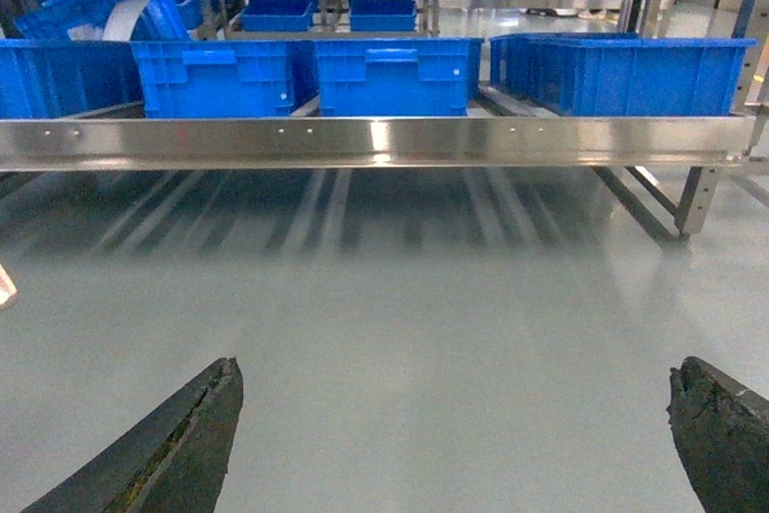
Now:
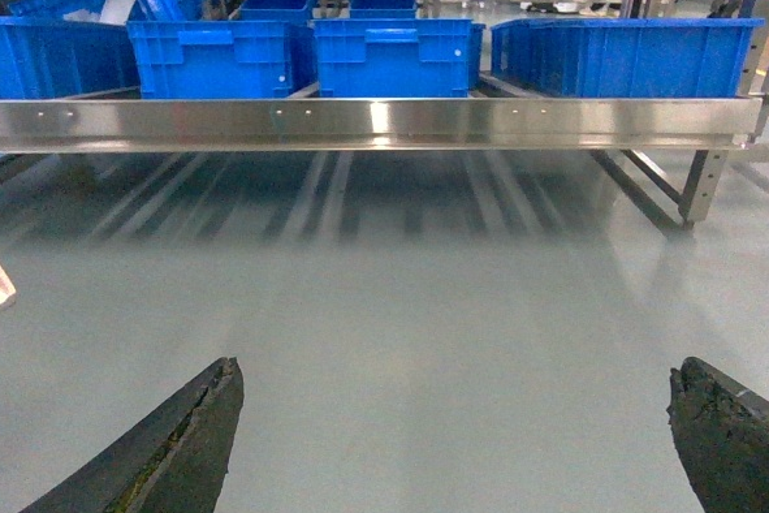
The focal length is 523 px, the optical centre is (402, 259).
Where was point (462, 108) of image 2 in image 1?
[461, 127]
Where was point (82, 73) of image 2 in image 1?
[87, 91]
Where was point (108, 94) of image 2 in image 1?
[113, 111]
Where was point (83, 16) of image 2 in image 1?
[88, 32]
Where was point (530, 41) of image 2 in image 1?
[528, 54]
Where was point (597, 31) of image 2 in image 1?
[594, 52]
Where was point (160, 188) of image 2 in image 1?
[163, 199]
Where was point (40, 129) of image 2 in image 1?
[47, 148]
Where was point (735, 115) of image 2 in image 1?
[729, 132]
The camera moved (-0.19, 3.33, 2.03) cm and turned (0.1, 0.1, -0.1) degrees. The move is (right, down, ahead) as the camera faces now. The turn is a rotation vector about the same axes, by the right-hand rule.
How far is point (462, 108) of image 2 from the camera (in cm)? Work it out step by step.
In image 1: (461, 127)
Lens distortion: small
Without the rotation = (461, 127) rotated by (-0.1, -0.1, 0.1) degrees = (460, 128)
Shift in y = 128 − 108 = 20 px
Pixels from centre = 128 − 259 = -131 px
Depth = (focal length × move down − pixels from centre × move ahead) / shift = (523 × 3.33 − (-131) × 2.03) / 20 = (1741.59 − (-265.93)) / 20 = 2007.52 / 20 = 100.4 cm
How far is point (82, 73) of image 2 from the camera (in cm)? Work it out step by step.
In image 1: (87, 91)
Lens distortion: small
Without the rotation = (87, 91) rotated by (-0.1, -0.1, 0.1) degrees = (86, 91)
Shift in y = 91 − 73 = 18 px
Pixels from centre = 91 − 259 = -168 px
Depth = (focal length × move down − pixels from centre × move ahead) / shift = (523 × 3.33 − (-168) × 2.03) / 18 = (1741.59 − (-341.04)) / 18 = 2082.63 / 18 = 115.7 cm
